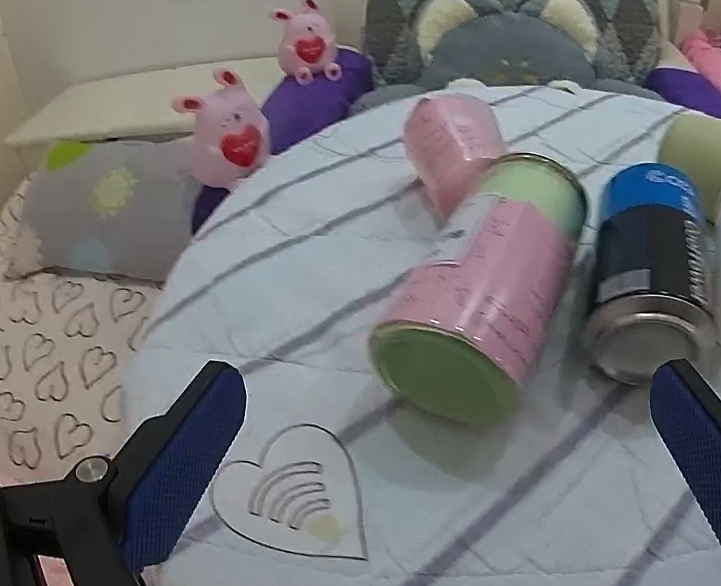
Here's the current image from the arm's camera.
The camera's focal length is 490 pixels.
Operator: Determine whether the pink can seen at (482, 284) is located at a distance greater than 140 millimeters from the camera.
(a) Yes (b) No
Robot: a
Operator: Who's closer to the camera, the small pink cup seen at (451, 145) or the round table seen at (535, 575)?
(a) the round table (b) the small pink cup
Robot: a
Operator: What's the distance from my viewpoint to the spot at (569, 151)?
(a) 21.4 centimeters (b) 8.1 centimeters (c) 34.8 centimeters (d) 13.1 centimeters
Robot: c
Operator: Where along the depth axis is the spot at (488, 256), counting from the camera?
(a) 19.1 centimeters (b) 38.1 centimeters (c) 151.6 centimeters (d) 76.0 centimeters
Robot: a
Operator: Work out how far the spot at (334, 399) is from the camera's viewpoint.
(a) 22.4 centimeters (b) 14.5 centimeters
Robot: a
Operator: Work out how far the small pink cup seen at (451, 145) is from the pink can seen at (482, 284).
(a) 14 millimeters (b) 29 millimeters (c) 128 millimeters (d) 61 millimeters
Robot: c
